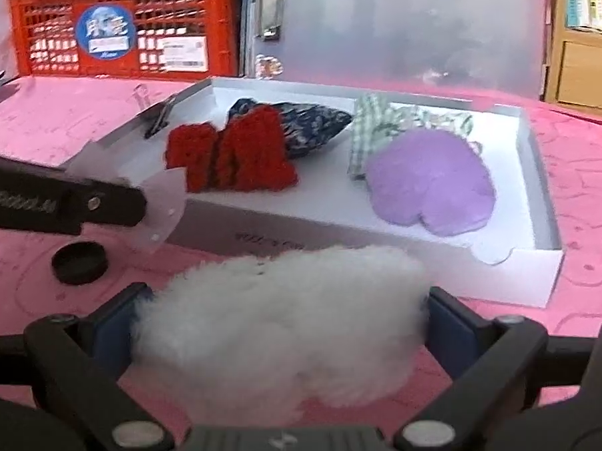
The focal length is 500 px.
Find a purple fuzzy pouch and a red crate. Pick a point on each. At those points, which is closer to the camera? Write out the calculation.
Purple fuzzy pouch: pixel (430, 176), depth ~ 28.5 cm
Red crate: pixel (170, 23), depth ~ 59.3 cm
Compare the depths: 28.5 < 59.3
Closer to the camera: purple fuzzy pouch
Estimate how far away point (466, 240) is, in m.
0.279
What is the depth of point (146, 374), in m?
0.113
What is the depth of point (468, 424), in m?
0.058
